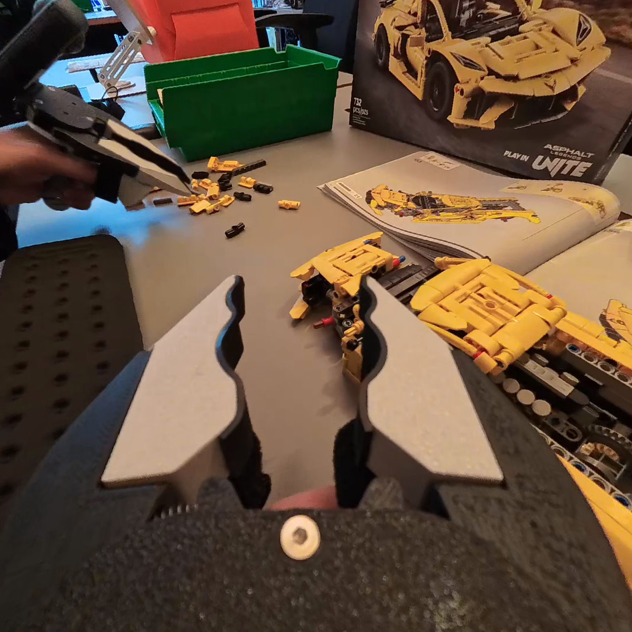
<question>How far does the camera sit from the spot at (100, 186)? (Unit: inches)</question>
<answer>~13.4 inches</answer>
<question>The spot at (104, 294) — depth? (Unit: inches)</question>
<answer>~10.6 inches</answer>
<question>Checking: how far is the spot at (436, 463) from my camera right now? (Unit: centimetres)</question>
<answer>~6.5 centimetres</answer>
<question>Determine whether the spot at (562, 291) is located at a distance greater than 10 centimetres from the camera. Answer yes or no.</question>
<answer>yes</answer>
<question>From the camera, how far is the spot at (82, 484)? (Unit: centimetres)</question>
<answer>~5.9 centimetres</answer>
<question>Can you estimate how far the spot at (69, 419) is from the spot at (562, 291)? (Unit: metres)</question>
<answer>~0.357 metres</answer>
